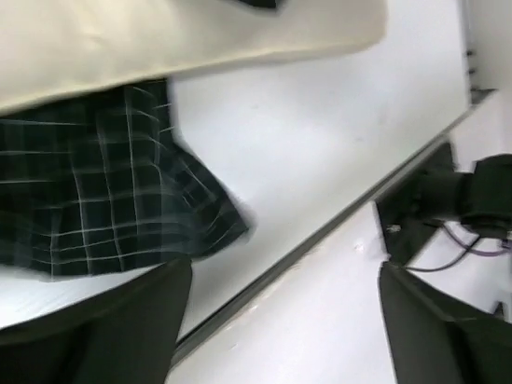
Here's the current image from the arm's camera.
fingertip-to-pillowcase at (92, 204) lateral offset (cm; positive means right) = -12.2
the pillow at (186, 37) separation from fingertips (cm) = 18.6
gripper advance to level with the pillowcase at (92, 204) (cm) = 6.9
